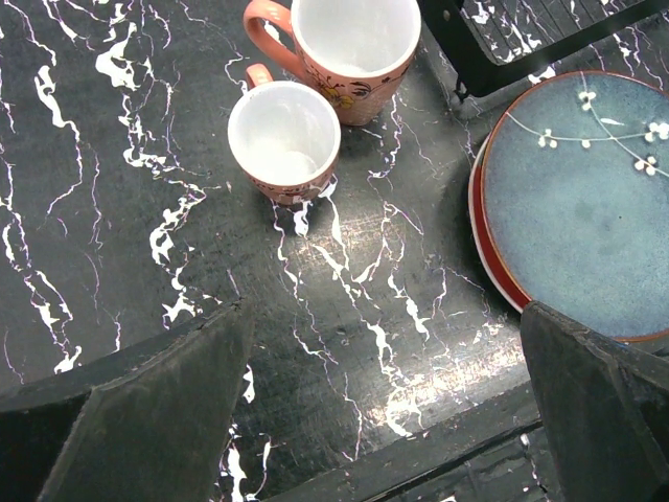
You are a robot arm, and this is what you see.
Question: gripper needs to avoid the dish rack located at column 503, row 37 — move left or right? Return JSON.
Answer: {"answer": "left"}

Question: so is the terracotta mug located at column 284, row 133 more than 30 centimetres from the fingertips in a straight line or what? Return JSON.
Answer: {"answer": false}

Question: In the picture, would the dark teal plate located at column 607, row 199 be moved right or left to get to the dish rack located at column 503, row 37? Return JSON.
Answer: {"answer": "left"}

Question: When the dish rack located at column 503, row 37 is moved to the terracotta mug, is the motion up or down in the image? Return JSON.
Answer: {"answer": "down"}

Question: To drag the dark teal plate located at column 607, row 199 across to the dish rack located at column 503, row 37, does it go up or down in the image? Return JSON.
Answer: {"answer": "up"}

